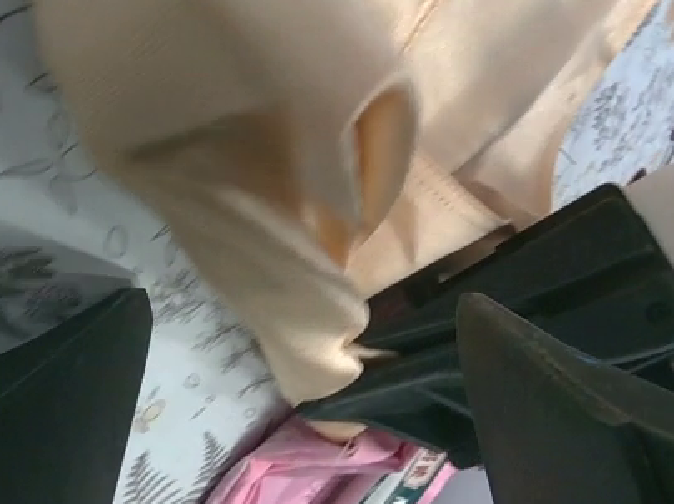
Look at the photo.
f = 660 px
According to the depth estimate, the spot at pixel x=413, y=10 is 0.154 m from the camera.
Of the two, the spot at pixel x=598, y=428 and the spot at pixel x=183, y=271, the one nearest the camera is the spot at pixel x=598, y=428.
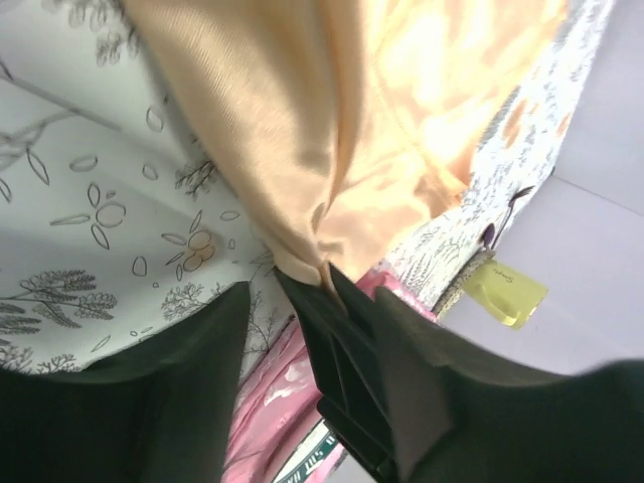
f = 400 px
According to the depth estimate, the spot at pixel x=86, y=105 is 0.089 m from the camera.
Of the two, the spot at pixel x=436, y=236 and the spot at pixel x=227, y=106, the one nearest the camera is the spot at pixel x=227, y=106.
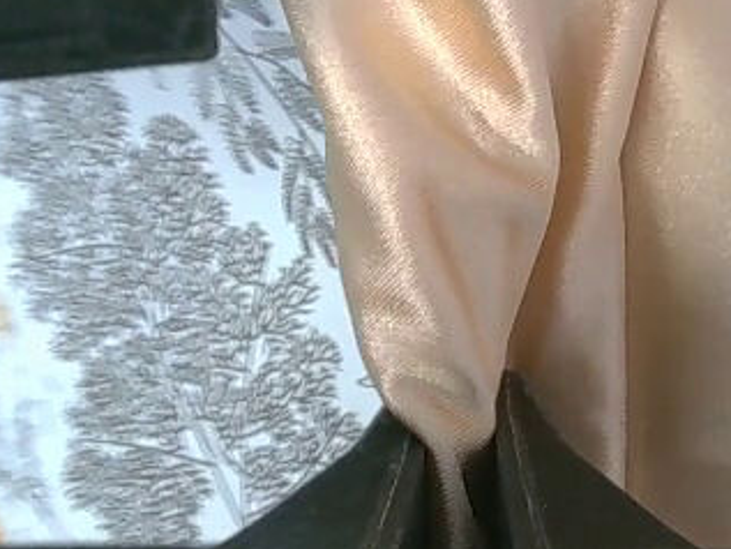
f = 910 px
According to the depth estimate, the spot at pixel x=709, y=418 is 0.137 m from the camera.
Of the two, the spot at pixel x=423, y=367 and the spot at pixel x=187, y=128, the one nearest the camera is the spot at pixel x=423, y=367.
